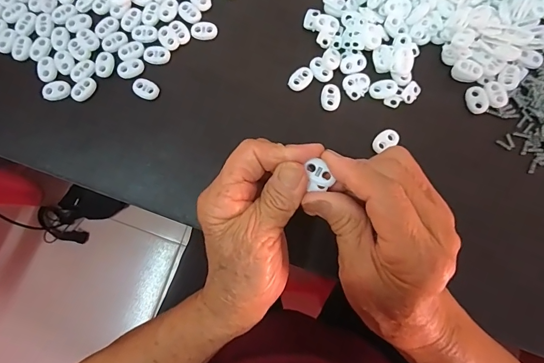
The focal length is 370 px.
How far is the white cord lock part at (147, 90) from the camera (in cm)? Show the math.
Opposite edges: (131, 89), (159, 89)
True span ≈ 2.4 cm
Apparent span = 159 - 131 = 28 px
Distance from the camera = focal length · true span / apparent span = 370 · 2.4 / 28 = 31.7 cm
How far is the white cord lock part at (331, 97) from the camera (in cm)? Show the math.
Opposite edges: (330, 83), (330, 111)
True span ≈ 2.3 cm
Apparent span = 111 - 83 = 28 px
Distance from the camera = focal length · true span / apparent span = 370 · 2.3 / 28 = 30.4 cm
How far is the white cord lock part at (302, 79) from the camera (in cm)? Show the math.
Opposite edges: (290, 89), (311, 69)
True span ≈ 2.4 cm
Apparent span = √((311 - 290)² + (89 - 69)²) = 29 px
Distance from the camera = focal length · true span / apparent span = 370 · 2.4 / 29 = 30.6 cm
